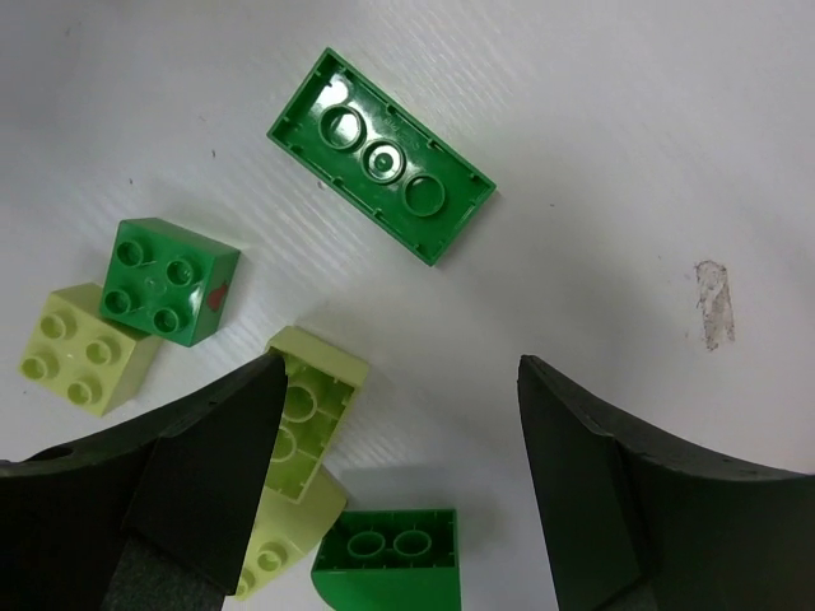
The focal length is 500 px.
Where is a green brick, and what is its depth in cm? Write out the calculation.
Location: (340, 126)
Endpoints: (296, 90), (464, 225)
Size in the image = sqrt((464 - 296)^2 + (225 - 90)^2) = 216 px
Physical size ≈ 6.3 cm
Depth = focal length * physical size / size in the image = 500 * 6.3 / 216 = 14.6 cm
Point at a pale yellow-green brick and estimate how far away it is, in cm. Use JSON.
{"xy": [92, 359], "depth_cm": 15.6}
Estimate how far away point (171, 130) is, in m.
0.161
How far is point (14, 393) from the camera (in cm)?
18.4
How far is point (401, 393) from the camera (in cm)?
17.6
